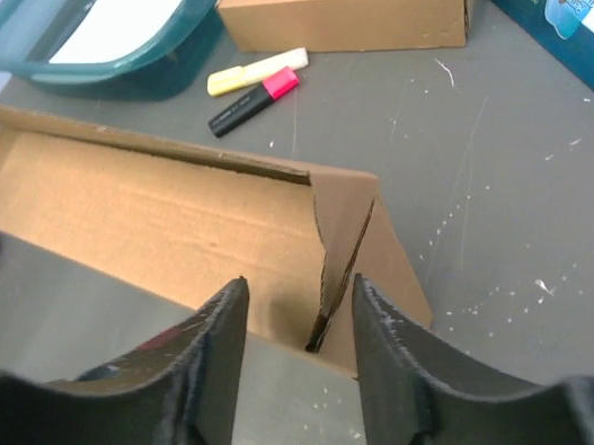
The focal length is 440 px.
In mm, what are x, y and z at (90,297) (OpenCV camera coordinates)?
(-202, 74, 435)

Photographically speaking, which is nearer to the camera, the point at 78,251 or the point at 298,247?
the point at 298,247

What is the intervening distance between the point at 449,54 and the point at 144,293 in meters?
0.365

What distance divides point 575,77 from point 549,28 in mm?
49

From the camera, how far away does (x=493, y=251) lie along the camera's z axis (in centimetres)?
31.8

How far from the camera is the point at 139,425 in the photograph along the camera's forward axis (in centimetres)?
5.4

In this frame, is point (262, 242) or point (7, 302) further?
point (7, 302)

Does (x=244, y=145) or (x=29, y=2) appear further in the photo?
(x=29, y=2)

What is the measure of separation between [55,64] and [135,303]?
293 millimetres

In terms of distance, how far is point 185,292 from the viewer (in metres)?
0.177

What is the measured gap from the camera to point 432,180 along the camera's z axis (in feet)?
1.188

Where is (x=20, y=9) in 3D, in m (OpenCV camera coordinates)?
(-0.400, -0.309, 0.650)

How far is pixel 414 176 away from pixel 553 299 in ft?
0.467

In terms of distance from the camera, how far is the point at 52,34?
2.244 feet

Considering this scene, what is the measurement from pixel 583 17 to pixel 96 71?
0.455 m

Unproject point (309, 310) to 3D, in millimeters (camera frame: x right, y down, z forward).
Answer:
(4, 30, 149)

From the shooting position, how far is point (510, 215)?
0.326 m

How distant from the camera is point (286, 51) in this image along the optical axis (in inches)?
19.56

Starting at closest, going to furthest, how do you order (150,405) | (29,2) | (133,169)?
(150,405) < (133,169) < (29,2)

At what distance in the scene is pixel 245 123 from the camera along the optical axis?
471 millimetres

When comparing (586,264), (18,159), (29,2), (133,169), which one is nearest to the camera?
(133,169)

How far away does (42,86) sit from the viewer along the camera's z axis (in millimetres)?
618

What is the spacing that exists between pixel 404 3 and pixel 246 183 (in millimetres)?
302
